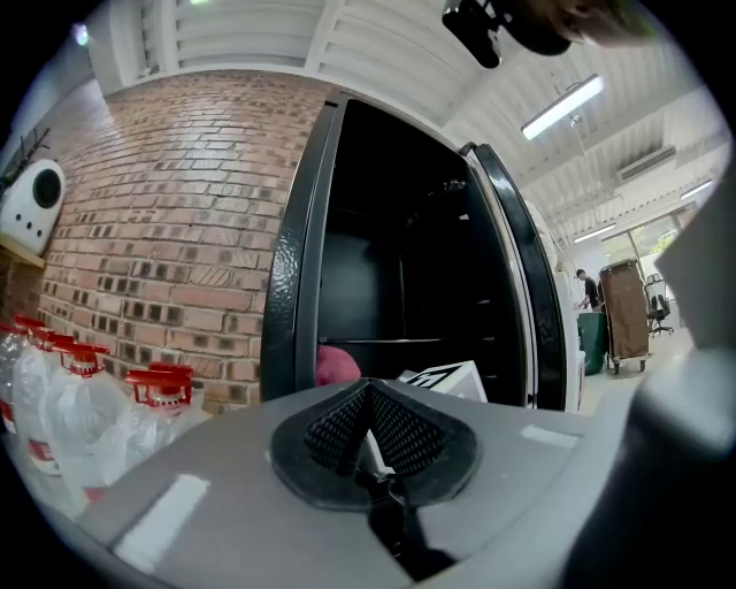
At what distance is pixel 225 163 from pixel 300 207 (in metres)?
0.71

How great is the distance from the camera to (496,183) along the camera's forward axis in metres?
0.29

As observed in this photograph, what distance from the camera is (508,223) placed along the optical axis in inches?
10.73

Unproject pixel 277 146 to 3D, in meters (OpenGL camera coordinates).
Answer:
(-0.377, 0.621, -0.552)

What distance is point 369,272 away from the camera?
517 mm

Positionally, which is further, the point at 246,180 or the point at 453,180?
the point at 246,180

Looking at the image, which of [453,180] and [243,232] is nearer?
[453,180]

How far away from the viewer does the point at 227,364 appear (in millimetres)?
361

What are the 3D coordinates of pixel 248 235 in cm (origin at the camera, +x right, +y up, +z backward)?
(-35.8, 17.8, -45.2)

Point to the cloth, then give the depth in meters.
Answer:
[336, 367], 0.228 meters

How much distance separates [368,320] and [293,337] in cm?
38.1

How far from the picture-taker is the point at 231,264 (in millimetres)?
416

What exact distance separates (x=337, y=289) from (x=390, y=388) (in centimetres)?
38.4

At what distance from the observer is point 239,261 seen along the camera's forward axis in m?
0.43

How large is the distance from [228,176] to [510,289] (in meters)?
0.88

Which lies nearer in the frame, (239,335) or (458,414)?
(458,414)

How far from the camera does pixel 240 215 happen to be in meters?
0.45

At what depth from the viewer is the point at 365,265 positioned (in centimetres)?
51.6
